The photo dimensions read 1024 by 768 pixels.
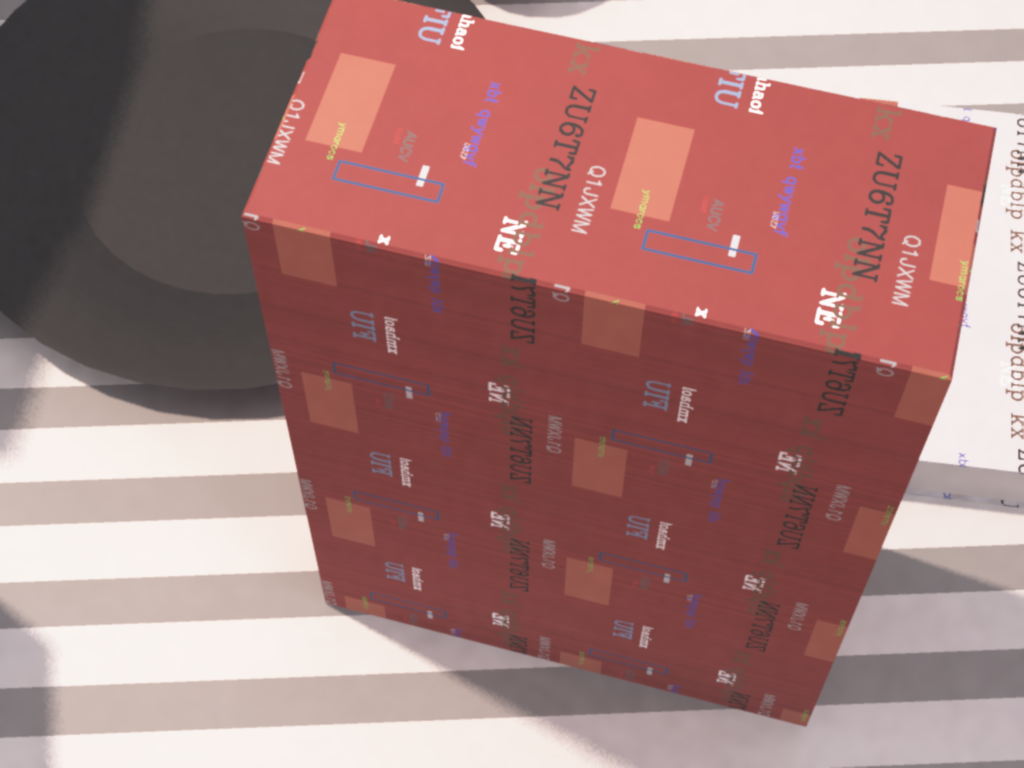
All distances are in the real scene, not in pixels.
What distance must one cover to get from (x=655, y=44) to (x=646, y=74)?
27.9cm

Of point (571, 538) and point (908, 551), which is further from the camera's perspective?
point (908, 551)

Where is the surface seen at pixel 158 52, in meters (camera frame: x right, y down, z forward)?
(-0.128, -0.120, 0.668)

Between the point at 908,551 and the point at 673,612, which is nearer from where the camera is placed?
the point at 673,612

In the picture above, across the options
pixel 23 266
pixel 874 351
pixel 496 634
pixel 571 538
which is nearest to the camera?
pixel 874 351

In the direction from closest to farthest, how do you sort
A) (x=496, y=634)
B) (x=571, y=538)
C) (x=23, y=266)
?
(x=571, y=538) < (x=496, y=634) < (x=23, y=266)

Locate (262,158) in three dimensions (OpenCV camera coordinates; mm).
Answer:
(-87, -79, 645)

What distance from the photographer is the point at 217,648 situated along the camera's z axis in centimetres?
55.8

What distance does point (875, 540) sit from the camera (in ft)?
1.422

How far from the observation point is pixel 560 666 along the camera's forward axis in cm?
55.6

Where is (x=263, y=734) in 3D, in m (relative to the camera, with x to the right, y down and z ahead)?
(-0.074, 0.104, 0.545)

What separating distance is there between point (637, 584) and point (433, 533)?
0.057 meters

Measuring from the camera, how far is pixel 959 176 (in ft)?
1.281

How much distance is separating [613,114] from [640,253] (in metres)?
0.036

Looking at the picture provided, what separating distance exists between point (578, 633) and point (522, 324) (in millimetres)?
163

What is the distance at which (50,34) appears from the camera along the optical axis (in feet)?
2.169

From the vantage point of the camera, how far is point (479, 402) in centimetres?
42.8

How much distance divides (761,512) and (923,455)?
14.5 centimetres

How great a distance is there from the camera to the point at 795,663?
50.8 cm

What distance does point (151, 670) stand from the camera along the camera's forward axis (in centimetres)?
55.5

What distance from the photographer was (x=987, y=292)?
59.5 centimetres

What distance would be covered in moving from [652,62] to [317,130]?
0.247ft
